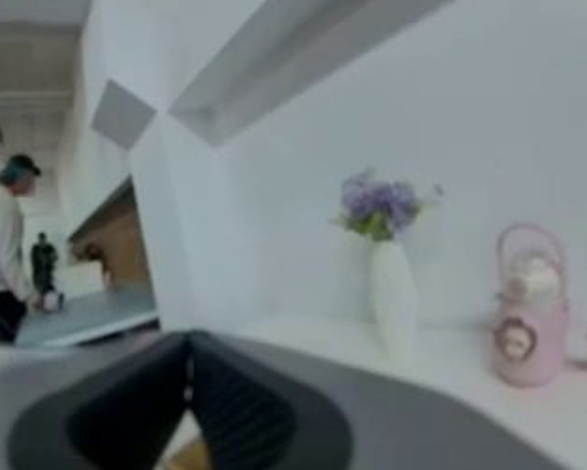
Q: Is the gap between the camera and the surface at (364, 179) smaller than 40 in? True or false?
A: true
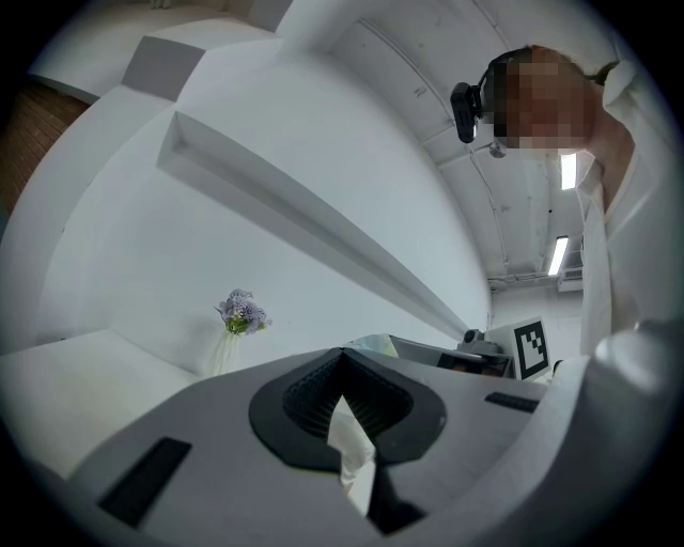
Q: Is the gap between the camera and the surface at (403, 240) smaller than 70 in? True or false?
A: true
